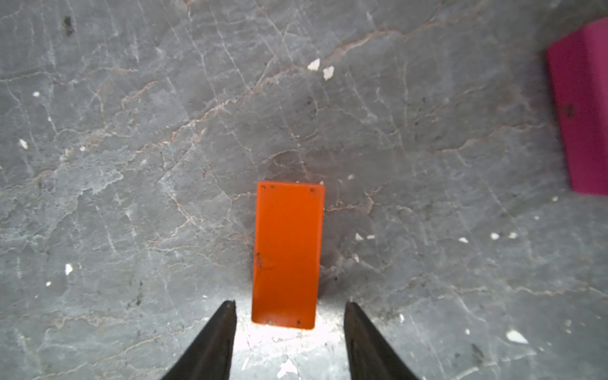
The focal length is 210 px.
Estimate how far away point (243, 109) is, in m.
0.10
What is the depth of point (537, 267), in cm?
9.7
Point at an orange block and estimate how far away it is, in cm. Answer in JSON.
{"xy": [290, 203], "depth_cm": 9.1}
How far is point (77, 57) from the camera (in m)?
0.11
